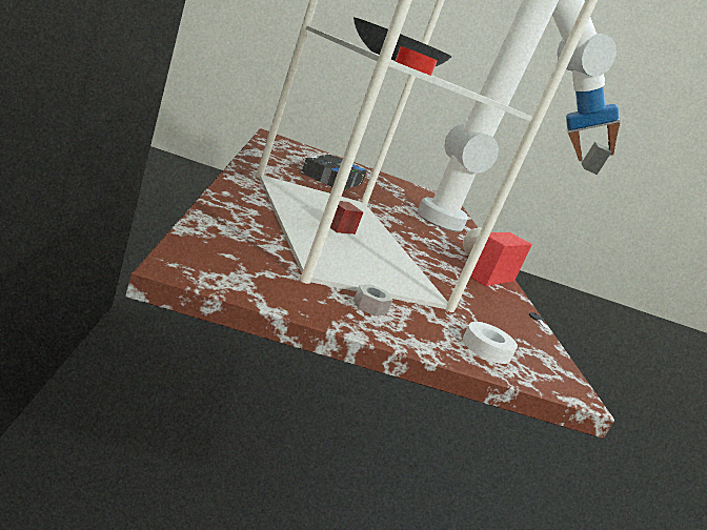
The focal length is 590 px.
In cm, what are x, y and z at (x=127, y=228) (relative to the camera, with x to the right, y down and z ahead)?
(-59.0, -9.5, 155.9)

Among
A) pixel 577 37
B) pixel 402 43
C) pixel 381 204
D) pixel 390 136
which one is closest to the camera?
pixel 577 37

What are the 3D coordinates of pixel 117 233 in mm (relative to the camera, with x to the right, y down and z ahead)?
(-583, -77, 1474)

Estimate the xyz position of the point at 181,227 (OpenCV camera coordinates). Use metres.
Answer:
(-0.211, -0.046, 0.729)

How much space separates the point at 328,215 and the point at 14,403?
0.839 metres

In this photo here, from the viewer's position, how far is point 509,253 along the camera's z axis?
37.40 inches

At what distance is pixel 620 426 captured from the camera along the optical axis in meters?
2.090

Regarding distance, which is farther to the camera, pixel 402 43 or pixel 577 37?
pixel 402 43

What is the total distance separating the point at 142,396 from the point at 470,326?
3.067ft

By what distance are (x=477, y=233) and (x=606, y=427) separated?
1.501ft

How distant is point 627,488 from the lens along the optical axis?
172.5 cm

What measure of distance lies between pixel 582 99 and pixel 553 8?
21.0 cm

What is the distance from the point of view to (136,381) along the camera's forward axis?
4.626ft

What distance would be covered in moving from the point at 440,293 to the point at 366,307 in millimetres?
169

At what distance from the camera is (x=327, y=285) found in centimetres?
72.4

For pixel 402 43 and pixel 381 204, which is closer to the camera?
pixel 402 43

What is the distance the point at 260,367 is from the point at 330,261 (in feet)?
3.058

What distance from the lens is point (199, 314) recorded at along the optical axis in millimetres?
603

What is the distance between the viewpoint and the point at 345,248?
85.4cm

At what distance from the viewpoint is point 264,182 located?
1024 mm

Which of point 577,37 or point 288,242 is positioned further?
point 288,242

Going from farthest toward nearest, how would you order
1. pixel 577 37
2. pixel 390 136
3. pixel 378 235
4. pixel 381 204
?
1. pixel 381 204
2. pixel 390 136
3. pixel 378 235
4. pixel 577 37

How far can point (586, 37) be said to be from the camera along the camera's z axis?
1138mm
